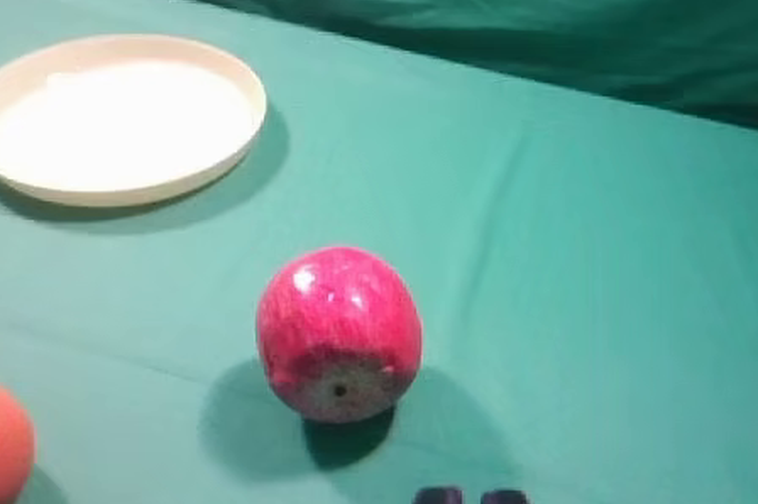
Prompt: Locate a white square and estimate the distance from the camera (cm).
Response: I can't see the white square here.

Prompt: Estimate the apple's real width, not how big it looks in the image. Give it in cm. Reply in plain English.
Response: The breadth of the apple is about 7.4 centimeters.

